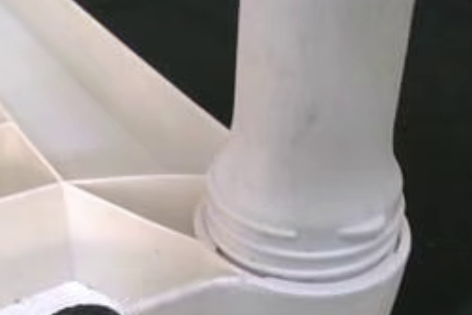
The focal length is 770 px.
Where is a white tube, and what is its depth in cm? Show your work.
Location: (304, 209)
Edge pixels: (241, 22), (407, 38)
Size in pixels = √((407 − 241)² + (38 − 22)²) = 167 px
True size ≈ 3.7 cm
Distance = focal length × true size ÷ size in pixels = 770 × 3.7 ÷ 167 = 17.1 cm
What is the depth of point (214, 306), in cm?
18.9
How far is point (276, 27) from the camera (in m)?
0.165
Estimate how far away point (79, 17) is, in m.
0.285
